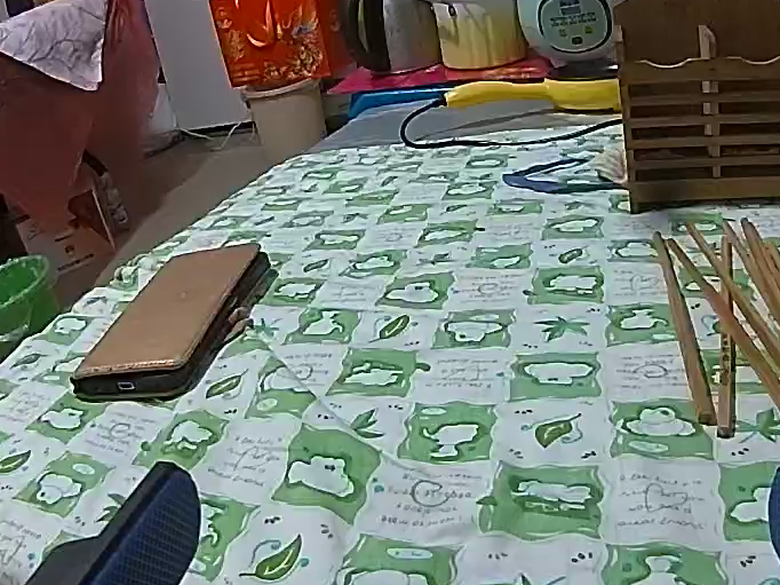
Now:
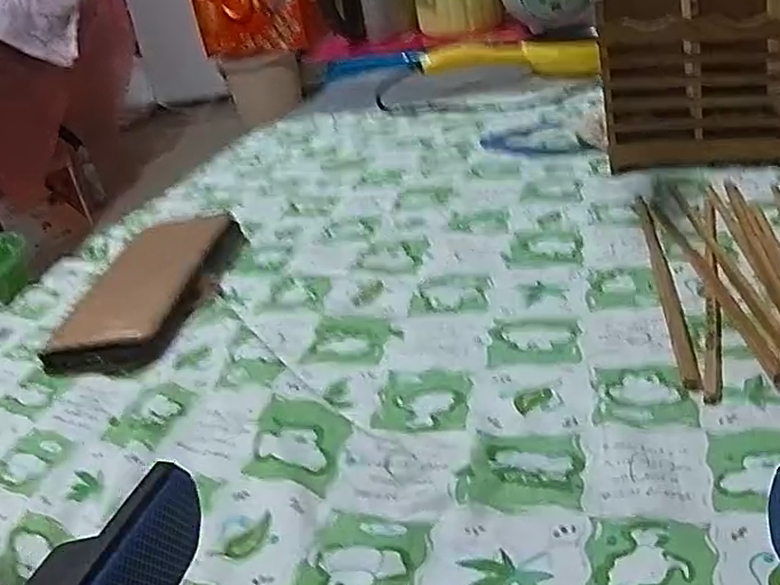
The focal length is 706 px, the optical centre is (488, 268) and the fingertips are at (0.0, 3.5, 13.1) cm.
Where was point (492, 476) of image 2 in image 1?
[514, 505]
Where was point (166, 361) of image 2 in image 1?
[197, 389]
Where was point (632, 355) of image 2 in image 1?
[649, 389]
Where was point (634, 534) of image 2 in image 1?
[648, 560]
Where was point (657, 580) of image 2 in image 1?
out of view
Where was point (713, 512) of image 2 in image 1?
[723, 540]
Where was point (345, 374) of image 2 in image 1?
[373, 405]
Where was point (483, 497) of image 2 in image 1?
[504, 524]
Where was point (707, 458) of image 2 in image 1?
[719, 489]
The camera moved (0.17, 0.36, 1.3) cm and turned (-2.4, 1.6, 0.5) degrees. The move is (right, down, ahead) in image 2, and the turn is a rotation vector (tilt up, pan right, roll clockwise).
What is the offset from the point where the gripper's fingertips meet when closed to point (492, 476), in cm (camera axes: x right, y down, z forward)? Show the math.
In image 1: (514, 505)
Lens distortion: small
With the camera's turn undone = (514, 505) rotated by (2.4, -1.6, -0.5) degrees = (496, 472)
Shift in x = 496 - 492 = 4 px, too small to triangulate
Depth ≈ 24.8 cm
Right of the camera ≈ 0.1 cm
Down from the camera ≈ 7.5 cm
Offset = (right, down, depth) - fingertips = (0.1, 7.5, 24.8) - (0.0, 3.5, 13.1) = (0.1, 4.0, 11.7) cm
If I closed now, would that point be between the fingertips? no
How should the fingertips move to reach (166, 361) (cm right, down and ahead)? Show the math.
In image 1: (197, 389)
Lens distortion: too large to triangulate
Depth ≈ 33.8 cm
Right of the camera ≈ -16.8 cm
Down from the camera ≈ 4.8 cm
Offset = (right, down, depth) - fingertips = (-16.8, 4.8, 33.8) - (0.0, 3.5, 13.1) = (-16.8, 1.3, 20.7) cm
If I closed now, would that point be between the fingertips? no
